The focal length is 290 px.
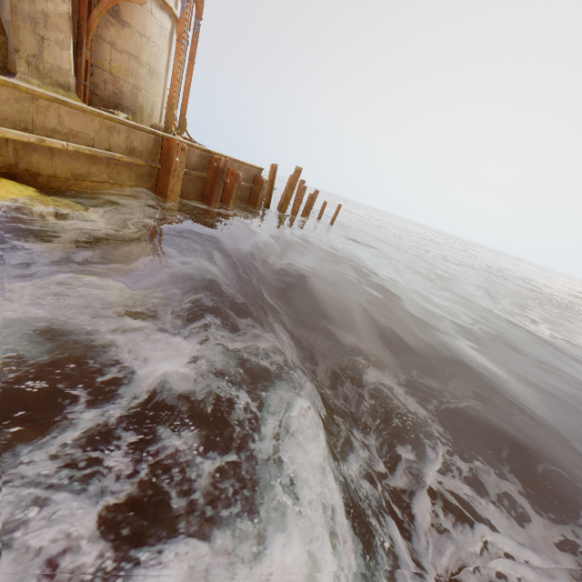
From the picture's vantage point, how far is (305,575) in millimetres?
1649

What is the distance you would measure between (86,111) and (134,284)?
3268mm

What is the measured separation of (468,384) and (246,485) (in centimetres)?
499

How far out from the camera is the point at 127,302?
3365 millimetres

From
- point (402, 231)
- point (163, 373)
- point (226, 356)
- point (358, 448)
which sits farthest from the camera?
point (402, 231)

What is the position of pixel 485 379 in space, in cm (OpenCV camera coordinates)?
(394, 180, 590)

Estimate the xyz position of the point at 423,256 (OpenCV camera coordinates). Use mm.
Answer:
(10827, -2791, 23812)

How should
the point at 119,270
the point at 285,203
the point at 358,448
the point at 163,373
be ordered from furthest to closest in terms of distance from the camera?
the point at 285,203 > the point at 119,270 > the point at 358,448 > the point at 163,373

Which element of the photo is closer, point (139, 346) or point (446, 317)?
point (139, 346)

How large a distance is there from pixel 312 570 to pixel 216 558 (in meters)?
0.56

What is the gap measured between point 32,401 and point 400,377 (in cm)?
471

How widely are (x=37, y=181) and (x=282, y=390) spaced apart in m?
5.48

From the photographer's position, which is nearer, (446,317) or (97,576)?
(97,576)

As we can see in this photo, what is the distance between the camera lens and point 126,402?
2469 millimetres

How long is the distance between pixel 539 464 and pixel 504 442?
44cm

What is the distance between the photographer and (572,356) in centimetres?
967

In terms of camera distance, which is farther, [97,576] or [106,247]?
[106,247]

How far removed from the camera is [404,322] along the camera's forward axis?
24.8 feet

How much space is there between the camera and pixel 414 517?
2.68m

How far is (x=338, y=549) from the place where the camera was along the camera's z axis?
79.5 inches

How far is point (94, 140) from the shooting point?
5547 millimetres

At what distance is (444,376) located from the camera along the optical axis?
545 cm

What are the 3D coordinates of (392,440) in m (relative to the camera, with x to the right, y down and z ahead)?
(1.22, 1.80, 3.50)
